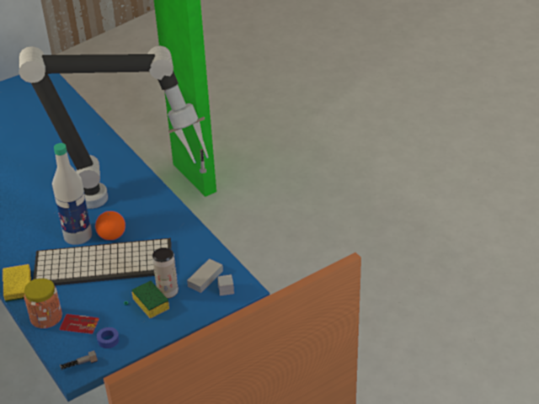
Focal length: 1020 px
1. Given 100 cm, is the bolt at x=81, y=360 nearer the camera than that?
No.
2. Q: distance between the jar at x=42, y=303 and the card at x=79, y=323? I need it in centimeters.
About 12 cm, straight-line.
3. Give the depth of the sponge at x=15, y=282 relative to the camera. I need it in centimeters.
Approximately 259 cm.
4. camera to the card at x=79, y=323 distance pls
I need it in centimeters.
Its depth is about 251 cm.
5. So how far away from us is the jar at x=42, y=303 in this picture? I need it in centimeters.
Estimated at 244 cm.
